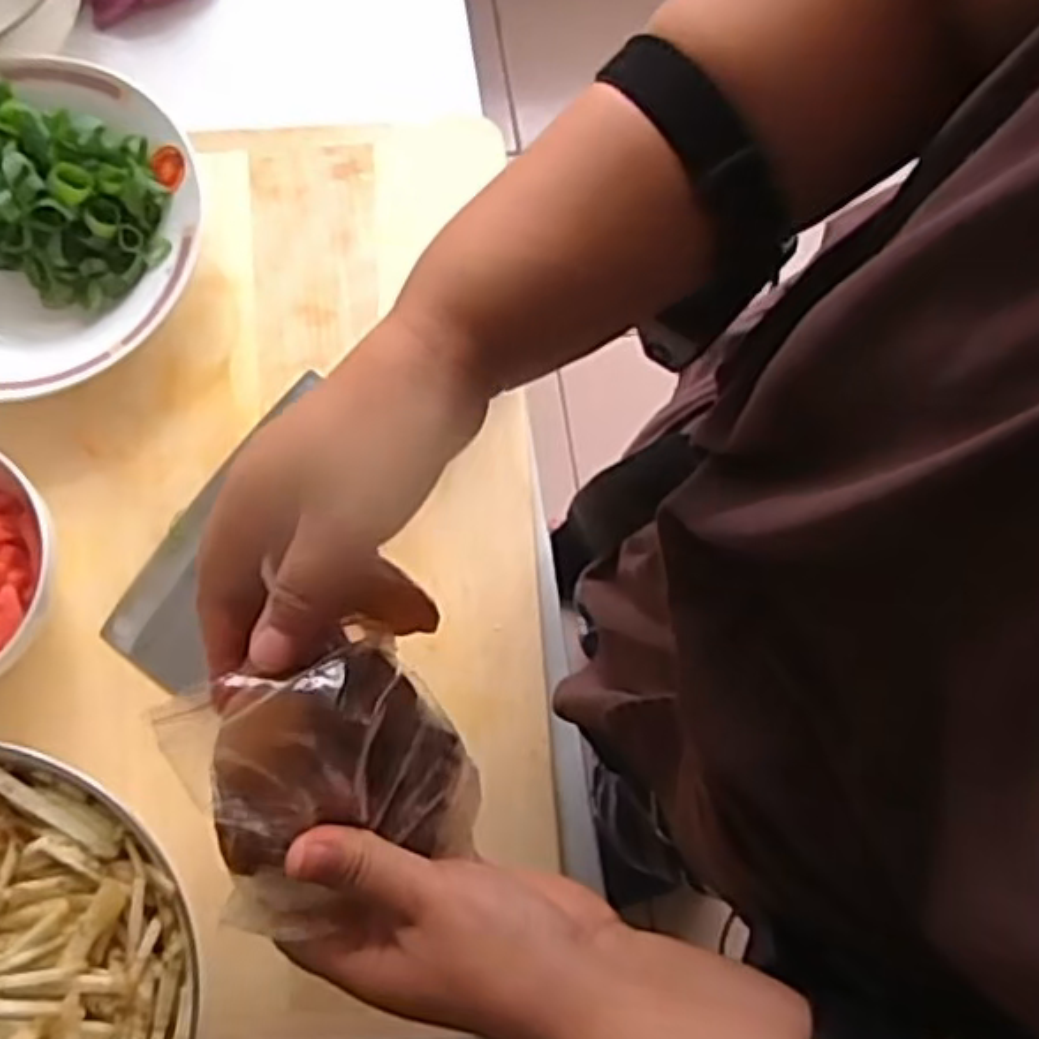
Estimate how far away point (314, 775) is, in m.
0.34
